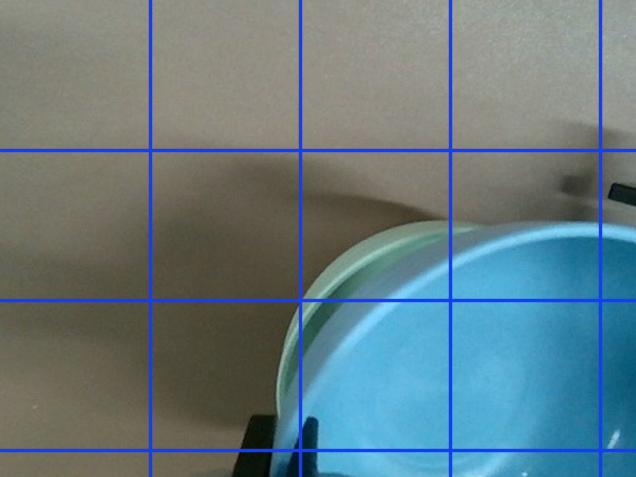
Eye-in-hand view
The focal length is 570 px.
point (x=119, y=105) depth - 223 mm
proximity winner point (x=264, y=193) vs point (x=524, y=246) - Point (x=524, y=246)
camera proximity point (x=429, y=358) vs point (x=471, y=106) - Point (x=429, y=358)
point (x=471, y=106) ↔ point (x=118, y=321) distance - 181 mm
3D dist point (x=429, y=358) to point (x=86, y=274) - 152 mm
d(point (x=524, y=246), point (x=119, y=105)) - 158 mm
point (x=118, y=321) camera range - 254 mm
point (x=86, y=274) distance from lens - 245 mm
